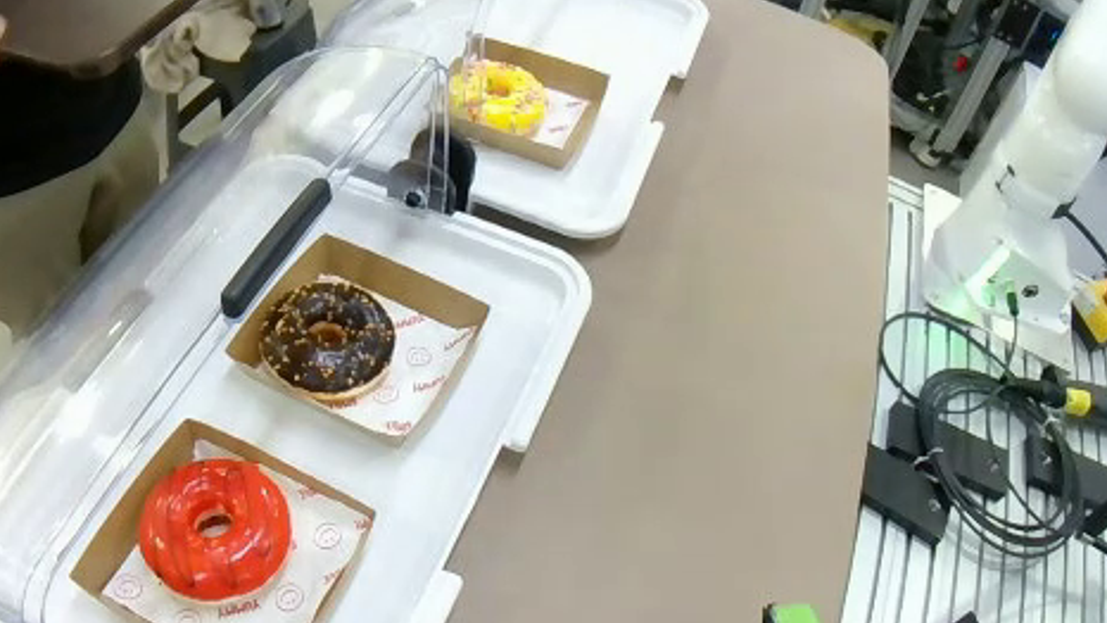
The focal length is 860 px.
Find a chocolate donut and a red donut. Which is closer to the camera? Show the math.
Chocolate donut: pixel (324, 338), depth ~ 58.5 cm
Red donut: pixel (214, 533), depth ~ 50.0 cm
Depths: 50.0 < 58.5
Closer: red donut
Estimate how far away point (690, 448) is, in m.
0.60
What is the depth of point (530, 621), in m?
0.52
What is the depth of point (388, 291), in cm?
63.3
